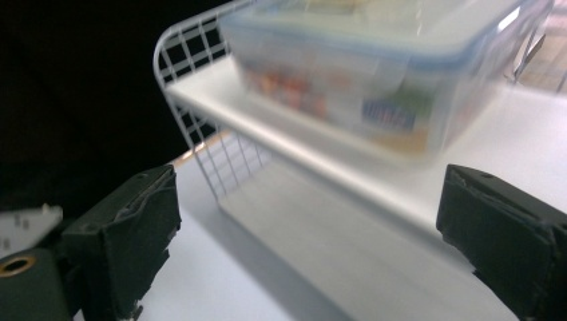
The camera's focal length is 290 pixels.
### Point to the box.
[355, 74]

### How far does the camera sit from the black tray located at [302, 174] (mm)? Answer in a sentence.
I can't find the black tray in this picture.

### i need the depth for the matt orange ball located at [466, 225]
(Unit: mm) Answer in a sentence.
This image doesn't seem to have a matt orange ball in it.

